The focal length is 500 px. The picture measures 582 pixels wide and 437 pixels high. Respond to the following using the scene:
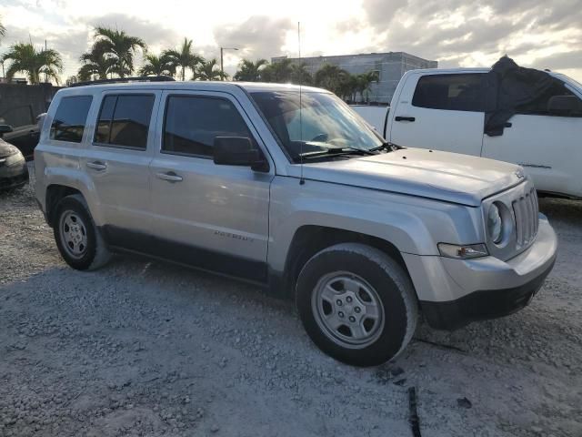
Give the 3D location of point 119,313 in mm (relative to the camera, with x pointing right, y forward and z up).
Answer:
(-1420, 4105, -787)

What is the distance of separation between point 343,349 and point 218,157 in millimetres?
1516

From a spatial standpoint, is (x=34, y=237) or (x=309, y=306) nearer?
(x=309, y=306)

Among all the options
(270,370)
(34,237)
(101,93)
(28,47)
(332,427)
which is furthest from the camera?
(28,47)

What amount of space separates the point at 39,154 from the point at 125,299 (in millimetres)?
1999

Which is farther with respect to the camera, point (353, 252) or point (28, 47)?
point (28, 47)

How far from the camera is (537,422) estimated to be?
2689 millimetres

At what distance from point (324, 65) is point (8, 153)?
38.2 metres

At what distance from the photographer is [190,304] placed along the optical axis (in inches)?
168

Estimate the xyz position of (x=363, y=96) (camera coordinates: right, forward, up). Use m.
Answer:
(7.79, 53.44, 13.09)

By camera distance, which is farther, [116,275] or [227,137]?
[116,275]

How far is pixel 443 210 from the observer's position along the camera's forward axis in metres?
2.79

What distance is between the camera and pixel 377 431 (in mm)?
2654

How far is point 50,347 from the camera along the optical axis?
355cm

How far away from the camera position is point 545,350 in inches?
135

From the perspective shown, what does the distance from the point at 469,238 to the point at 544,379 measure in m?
1.13

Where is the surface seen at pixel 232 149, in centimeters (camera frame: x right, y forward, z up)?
(-39, 330, 46)

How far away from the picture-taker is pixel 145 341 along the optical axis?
362 centimetres

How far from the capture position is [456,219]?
2756 mm

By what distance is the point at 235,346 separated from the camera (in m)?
3.56

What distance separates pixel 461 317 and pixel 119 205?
3.08 m

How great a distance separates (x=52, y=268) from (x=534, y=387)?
15.0 ft

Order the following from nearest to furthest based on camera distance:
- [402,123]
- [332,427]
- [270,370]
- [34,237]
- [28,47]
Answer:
[332,427]
[270,370]
[34,237]
[402,123]
[28,47]
